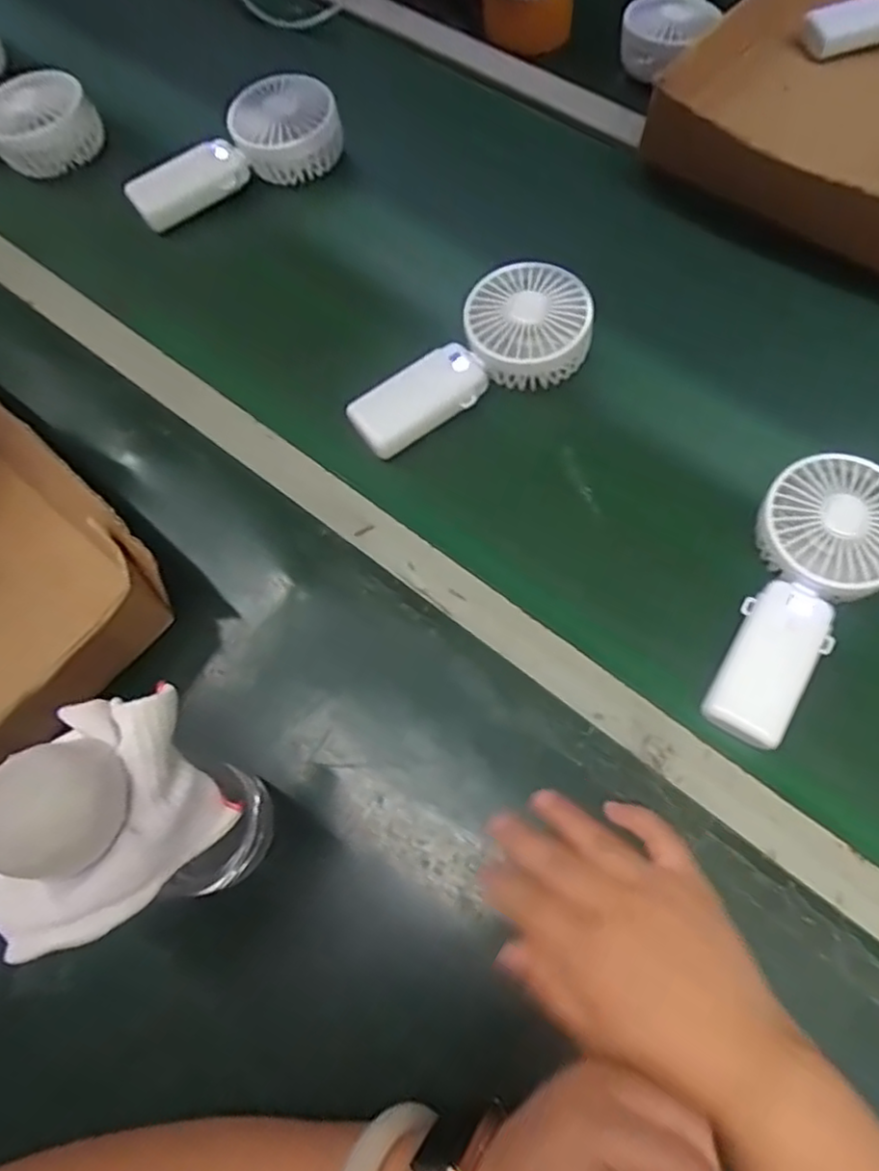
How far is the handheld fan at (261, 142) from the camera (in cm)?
58.5
